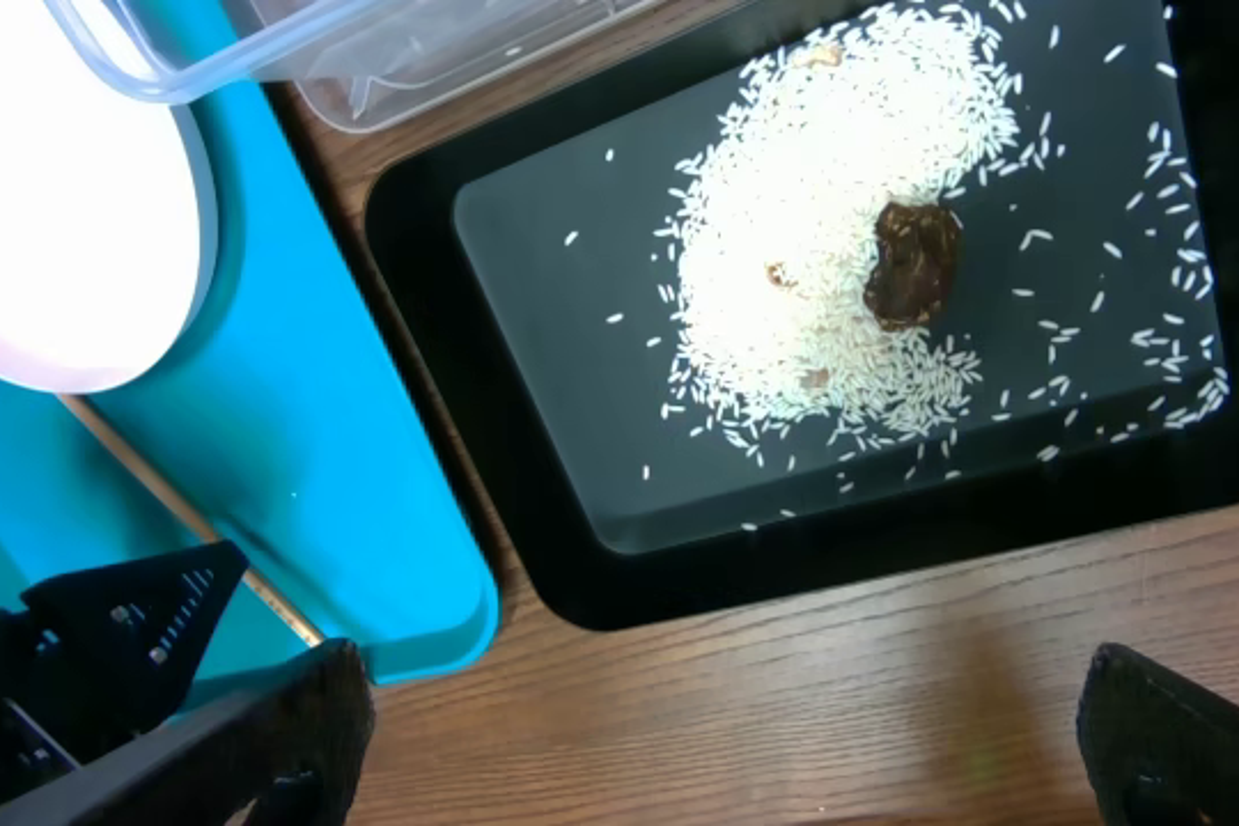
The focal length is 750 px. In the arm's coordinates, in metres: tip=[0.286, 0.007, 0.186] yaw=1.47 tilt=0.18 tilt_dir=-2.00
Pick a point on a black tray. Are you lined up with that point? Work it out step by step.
Black tray: pixel (618, 581)
Spot straight below the gripper: (812, 319)
Error right in the picture ~ -0.077 m
Error up in the picture ~ -0.117 m
Picture right, in the arm's axes = (cos(yaw), sin(yaw)) = (cos(1.47), sin(1.47)) = (0.101, 0.995)
Picture up, in the arm's axes = (-sin(yaw), cos(yaw)) = (-0.995, 0.101)
Move = error right * picture right + error up * picture up = -0.077 * (0.101, 0.995) + (-0.117) * (-0.995, 0.101) = (0.109, -0.088) m
Goal = tip + move = (0.286, 0.007) + (0.109, -0.088) = (0.395, -0.081) m
Length of the move = sqrt(0.109**2 + (-0.088)**2) = 0.140 m
Lined up (within 0.02 m)? 0.140 >= 0.02, so no
